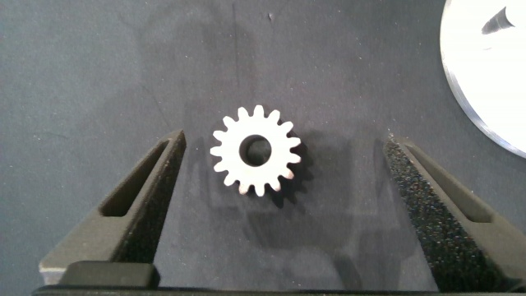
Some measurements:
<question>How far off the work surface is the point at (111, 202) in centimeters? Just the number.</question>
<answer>6.8</answer>
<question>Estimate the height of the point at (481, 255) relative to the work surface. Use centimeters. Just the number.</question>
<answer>7.6</answer>
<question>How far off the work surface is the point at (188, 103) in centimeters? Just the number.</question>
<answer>0.0</answer>
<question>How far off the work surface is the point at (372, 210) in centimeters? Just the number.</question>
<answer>0.0</answer>
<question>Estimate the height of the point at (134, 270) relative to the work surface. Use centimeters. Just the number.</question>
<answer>8.8</answer>
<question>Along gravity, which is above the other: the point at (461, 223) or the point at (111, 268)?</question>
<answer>point at (111, 268)</answer>
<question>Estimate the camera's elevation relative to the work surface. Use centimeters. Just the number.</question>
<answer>14.7</answer>
